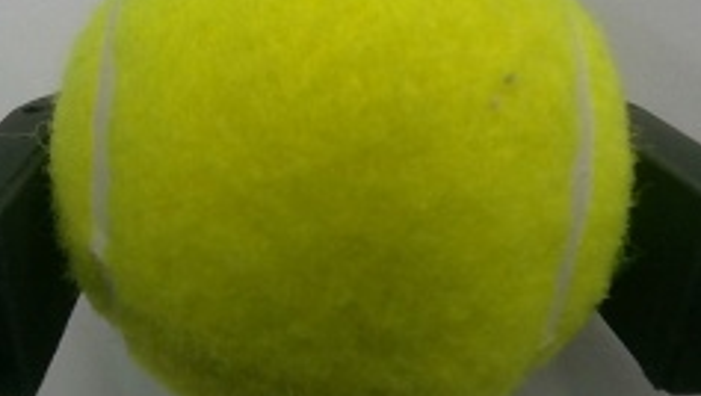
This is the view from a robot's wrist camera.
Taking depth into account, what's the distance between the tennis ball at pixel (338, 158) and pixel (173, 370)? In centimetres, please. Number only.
3.0
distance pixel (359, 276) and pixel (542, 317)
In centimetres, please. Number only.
2.1
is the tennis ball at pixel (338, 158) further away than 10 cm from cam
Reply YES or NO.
NO
